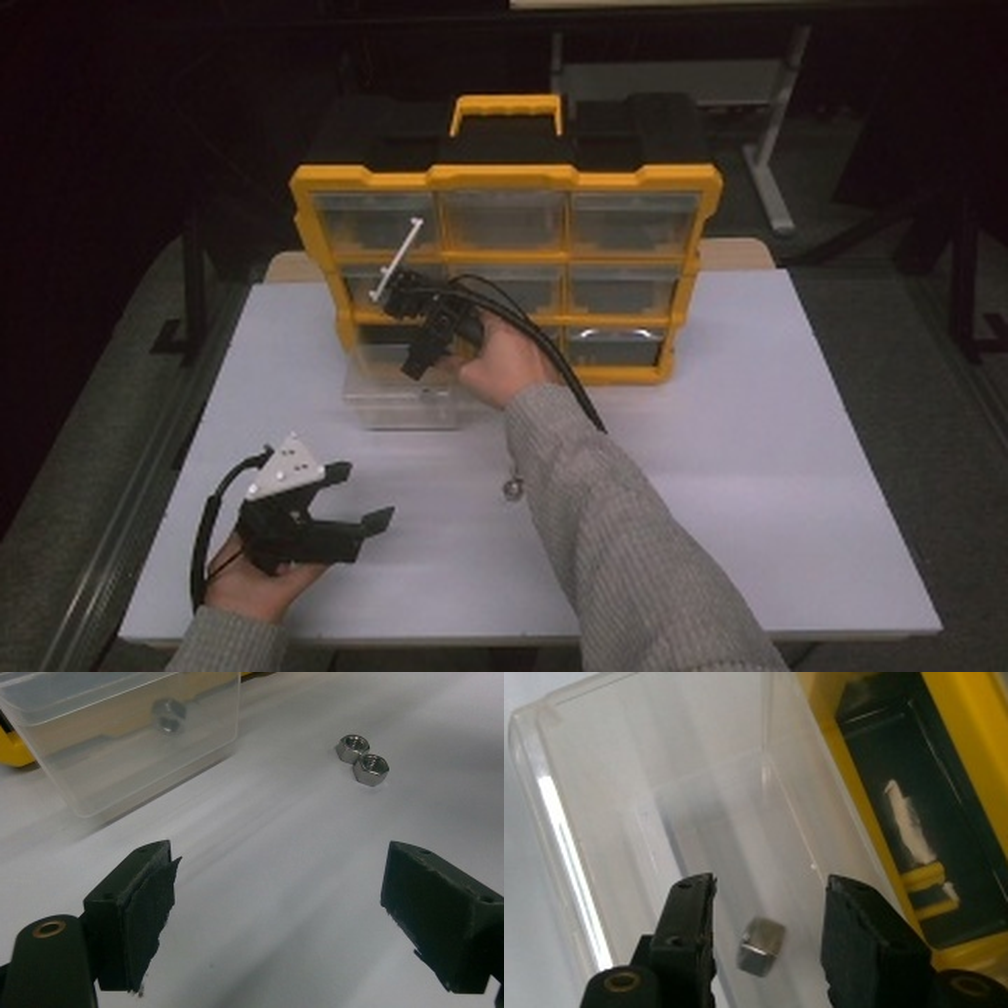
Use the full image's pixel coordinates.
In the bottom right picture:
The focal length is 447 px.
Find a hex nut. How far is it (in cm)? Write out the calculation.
Position in the image: (761, 945)
Opposite edges: (750, 973), (771, 920)
Apparent size = √((771 − 750)² + (973 − 920)²) = 57 px
Physical size ≈ 2.4 cm
Distance from the camera = focal length × physical size / apparent size = 447 × 2.4 / 57 = 18.8 cm
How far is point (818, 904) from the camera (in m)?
0.210
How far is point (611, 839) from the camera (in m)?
0.222
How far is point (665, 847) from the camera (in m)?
0.220
